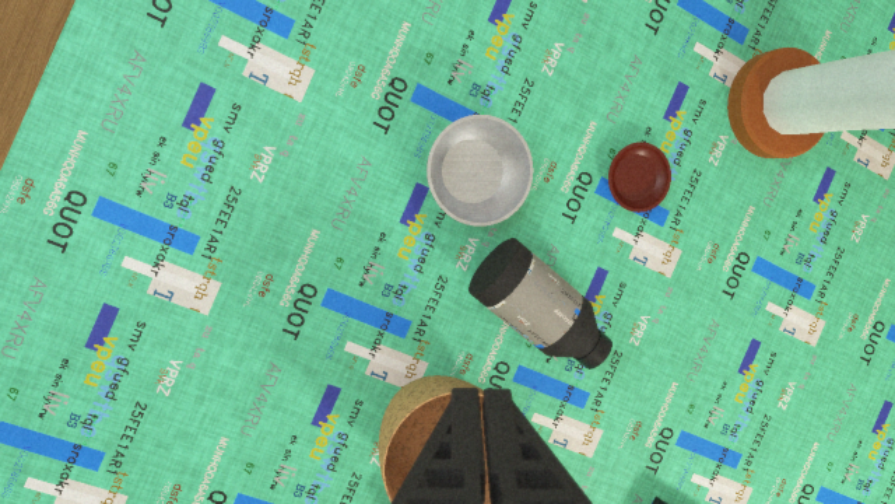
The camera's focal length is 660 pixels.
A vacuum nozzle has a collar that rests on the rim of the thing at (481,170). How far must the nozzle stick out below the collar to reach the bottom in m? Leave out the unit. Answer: 0.022
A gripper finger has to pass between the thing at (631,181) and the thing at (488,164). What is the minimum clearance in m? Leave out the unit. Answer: 0.073
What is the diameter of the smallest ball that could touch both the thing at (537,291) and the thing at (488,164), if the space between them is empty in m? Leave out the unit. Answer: 0.016
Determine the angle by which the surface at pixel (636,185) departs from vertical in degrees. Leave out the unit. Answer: 90
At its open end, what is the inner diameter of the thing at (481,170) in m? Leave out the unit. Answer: 0.075
